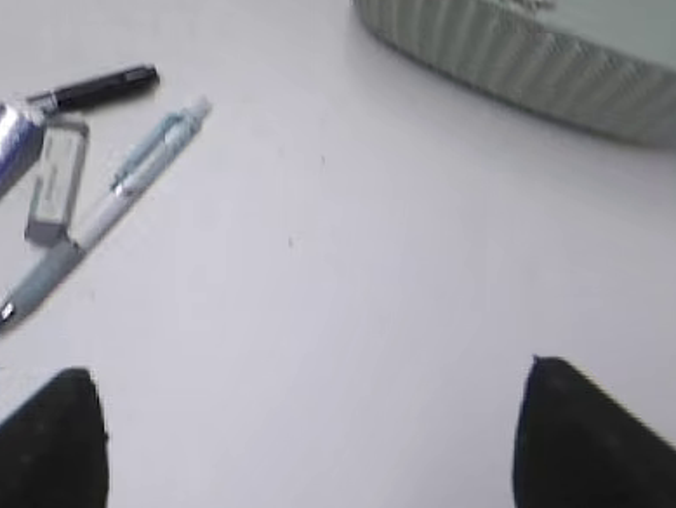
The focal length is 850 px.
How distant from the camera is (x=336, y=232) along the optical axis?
393 mm

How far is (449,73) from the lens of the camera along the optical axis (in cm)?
41.6

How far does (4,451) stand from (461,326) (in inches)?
12.08

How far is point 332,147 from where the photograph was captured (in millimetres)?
404

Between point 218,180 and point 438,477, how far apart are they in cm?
16.7

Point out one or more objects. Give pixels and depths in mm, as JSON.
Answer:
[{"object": "pens", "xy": [94, 225], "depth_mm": 383}, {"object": "basket", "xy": [548, 56], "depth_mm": 342}]

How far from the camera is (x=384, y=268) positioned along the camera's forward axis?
390mm

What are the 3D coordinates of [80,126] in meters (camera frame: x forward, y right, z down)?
(0.397, -0.120, -0.060)

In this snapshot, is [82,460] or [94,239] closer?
[82,460]

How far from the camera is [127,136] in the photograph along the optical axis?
40.1 centimetres

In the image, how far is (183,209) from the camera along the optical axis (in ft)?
1.289

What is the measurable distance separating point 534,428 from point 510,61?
0.271 m

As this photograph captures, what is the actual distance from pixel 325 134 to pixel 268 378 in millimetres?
118

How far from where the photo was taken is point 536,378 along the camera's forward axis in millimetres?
113

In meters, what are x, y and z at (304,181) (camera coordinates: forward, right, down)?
(0.399, -0.016, -0.034)

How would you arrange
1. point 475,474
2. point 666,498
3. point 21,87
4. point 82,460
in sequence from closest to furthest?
point 666,498 < point 82,460 < point 475,474 < point 21,87

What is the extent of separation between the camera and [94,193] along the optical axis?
394mm

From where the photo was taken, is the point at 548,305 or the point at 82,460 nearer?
the point at 82,460
